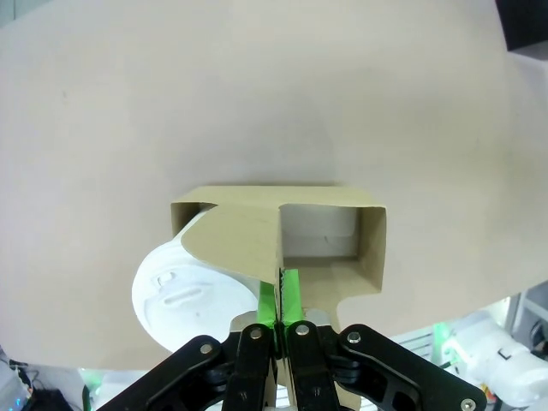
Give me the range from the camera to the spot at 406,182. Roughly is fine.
40 cm
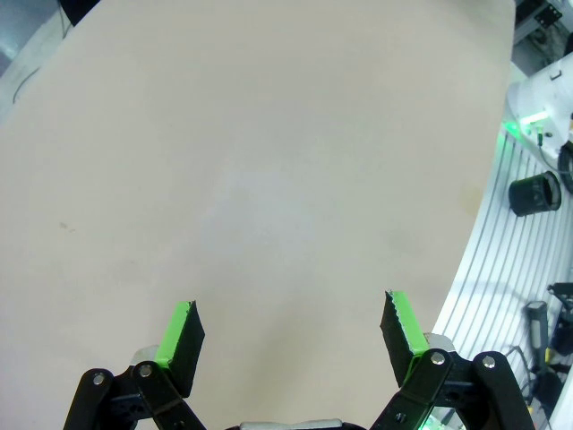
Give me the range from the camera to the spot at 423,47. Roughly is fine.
42 cm
